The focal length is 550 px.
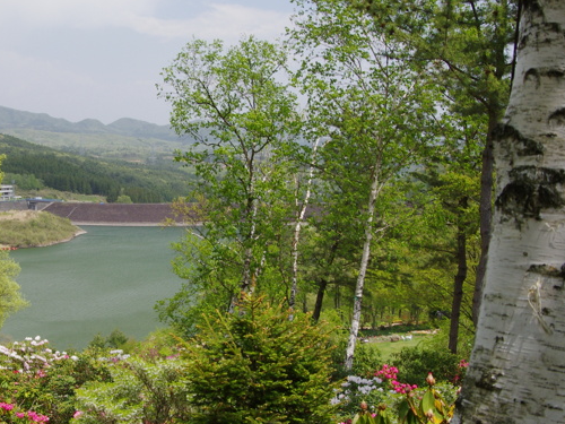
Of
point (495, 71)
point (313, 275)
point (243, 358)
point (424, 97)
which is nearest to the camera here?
point (243, 358)

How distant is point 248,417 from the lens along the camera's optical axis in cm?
378

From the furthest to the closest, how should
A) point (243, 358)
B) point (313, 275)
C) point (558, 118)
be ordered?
1. point (313, 275)
2. point (243, 358)
3. point (558, 118)

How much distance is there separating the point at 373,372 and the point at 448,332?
20.2ft

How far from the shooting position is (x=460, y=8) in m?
10.4

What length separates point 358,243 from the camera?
54.8 feet

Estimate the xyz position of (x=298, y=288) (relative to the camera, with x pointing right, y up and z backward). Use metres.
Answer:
(0.48, -2.83, -20.60)

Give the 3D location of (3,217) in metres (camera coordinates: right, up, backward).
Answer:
(-31.32, -0.65, -57.69)

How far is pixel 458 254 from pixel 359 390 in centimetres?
821

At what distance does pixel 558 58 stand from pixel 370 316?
3667 cm

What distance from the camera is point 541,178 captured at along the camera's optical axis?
131 centimetres

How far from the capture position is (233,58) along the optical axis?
1353cm

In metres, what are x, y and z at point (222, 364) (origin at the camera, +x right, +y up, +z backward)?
(-0.44, -1.09, -3.90)

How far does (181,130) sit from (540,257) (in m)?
12.5

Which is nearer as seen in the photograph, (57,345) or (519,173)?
(519,173)

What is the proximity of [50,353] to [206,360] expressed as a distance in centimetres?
839

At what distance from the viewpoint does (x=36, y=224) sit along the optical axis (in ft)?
195

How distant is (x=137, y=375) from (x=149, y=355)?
8.66 m

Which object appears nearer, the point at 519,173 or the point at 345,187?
the point at 519,173

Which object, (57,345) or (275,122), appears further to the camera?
(57,345)

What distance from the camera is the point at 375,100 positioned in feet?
42.8

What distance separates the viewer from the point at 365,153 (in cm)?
1380

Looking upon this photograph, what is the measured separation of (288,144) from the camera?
13.5 meters
